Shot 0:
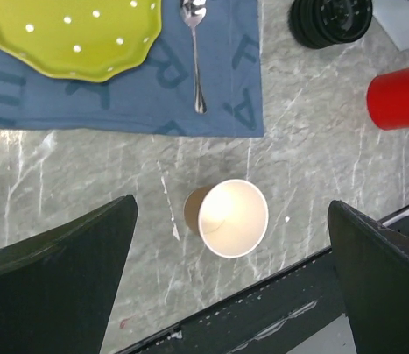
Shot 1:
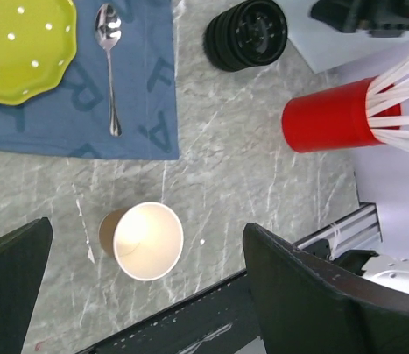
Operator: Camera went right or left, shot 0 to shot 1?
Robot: Right.
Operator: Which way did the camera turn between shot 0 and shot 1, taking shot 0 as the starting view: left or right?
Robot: Right.
